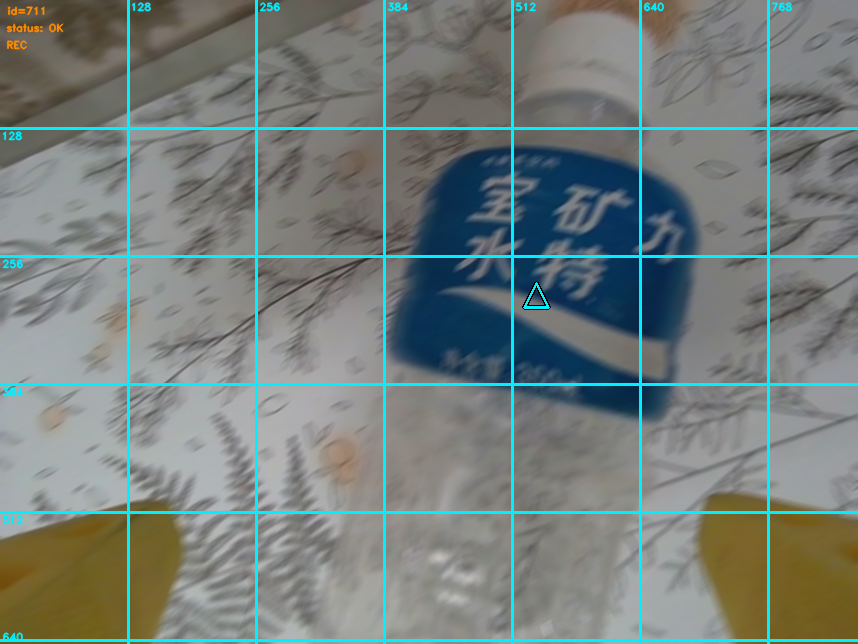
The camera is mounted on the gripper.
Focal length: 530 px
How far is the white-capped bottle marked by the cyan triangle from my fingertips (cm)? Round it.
4
